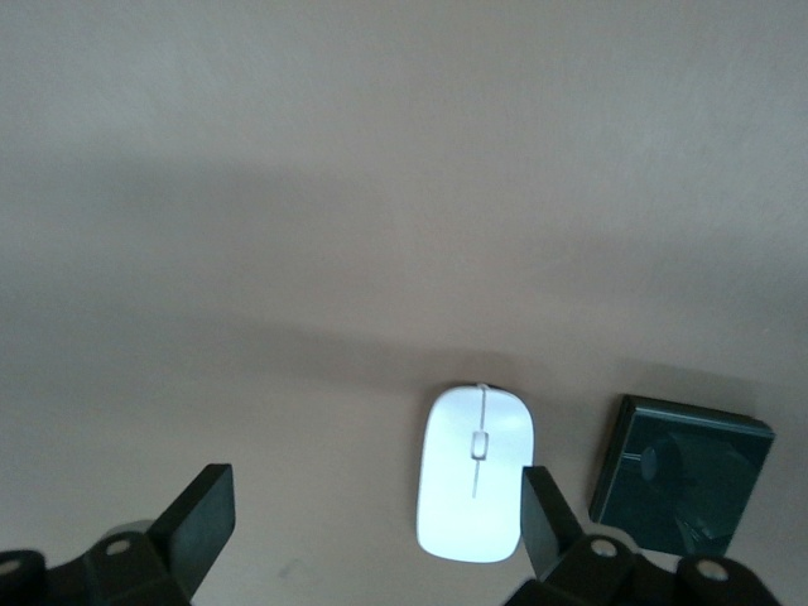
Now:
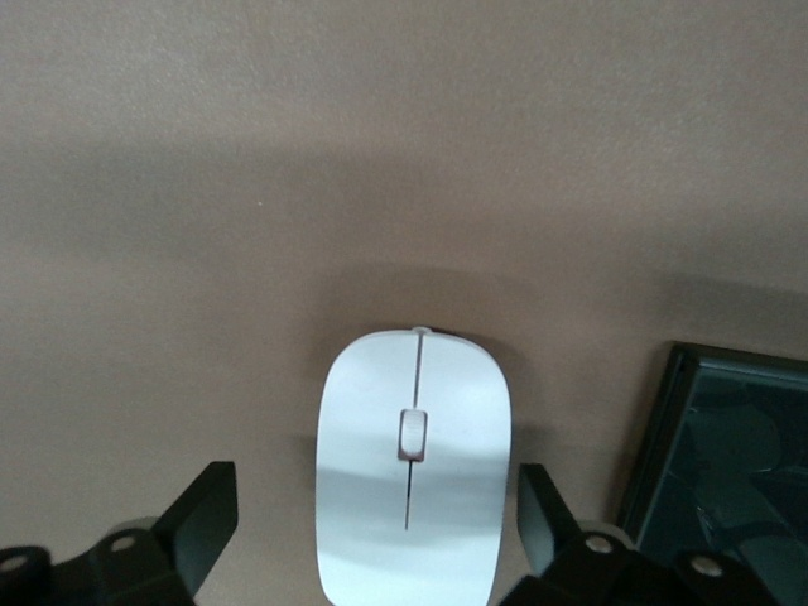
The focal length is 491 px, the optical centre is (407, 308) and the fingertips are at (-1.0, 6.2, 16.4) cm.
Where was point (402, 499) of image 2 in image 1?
[472, 481]
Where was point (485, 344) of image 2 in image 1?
[519, 395]
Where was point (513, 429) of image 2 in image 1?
[534, 444]
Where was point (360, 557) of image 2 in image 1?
[447, 514]
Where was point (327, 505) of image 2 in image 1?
[429, 483]
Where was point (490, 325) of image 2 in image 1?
[520, 382]
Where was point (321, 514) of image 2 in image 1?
[423, 487]
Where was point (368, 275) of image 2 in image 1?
[451, 354]
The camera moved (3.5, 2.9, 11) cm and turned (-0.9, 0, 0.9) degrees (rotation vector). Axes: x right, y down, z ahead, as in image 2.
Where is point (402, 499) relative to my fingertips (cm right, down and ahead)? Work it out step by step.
In image 1: (472, 481)
Lens distortion: small
With the camera's turn undone = (472, 481) rotated by (0.9, 0, -0.9) degrees = (474, 471)
Disparity in x = 474 - 402 = 72 px
Pixels from centre = 474 - 407 = 67 px
Depth = (focal length × move right - pixels from centre × move ahead) / disparity = (491 × 3.5 - 67 × 11) / 72 = (1718.5 - 737) / 72 = 981.5 / 72 = 13.6 cm
Right of the camera = (x - centre x) × depth / focal length = (402 - 407) × 13.6 / 491 = -0.1 cm
Down from the camera = (y - centre y) × depth / focal length = (499 - 308) × 13.6 / 491 = 5.3 cm
From the fingertips = (right, down, depth) - fingertips = (-0.1, 5.3, 13.6) - (-1.0, 6.2, 16.4) = (0.9, -0.9, -2.8) cm
Between the fingers? maybe
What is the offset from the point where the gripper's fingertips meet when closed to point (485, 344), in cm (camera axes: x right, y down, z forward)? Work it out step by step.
In image 1: (519, 395)
Lens distortion: small
With the camera's turn undone = (519, 395) rotated by (0.9, 0, -0.9) degrees = (520, 385)
Disparity in y = 385 - 344 = 41 px
Pixels from centre = 385 - 308 = 77 px
Depth = (focal length × move down - pixels from centre × move ahead) / disparity = (491 × 2.9 - 77 × 11) / 41 = (1423.9 - 847) / 41 = 576.9 / 41 = 14.1 cm
Right of the camera = (x - centre x) × depth / focal length = (485 - 407) × 14.1 / 491 = 2.2 cm
Down from the camera = (y - centre y) × depth / focal length = (344 - 308) × 14.1 / 491 = 1.0 cm
From the fingertips = (right, down, depth) - fingertips = (2.2, 1.0, 14.1) - (-1.0, 6.2, 16.4) = (3.2, -5.2, -2.3) cm
Between the fingers? no
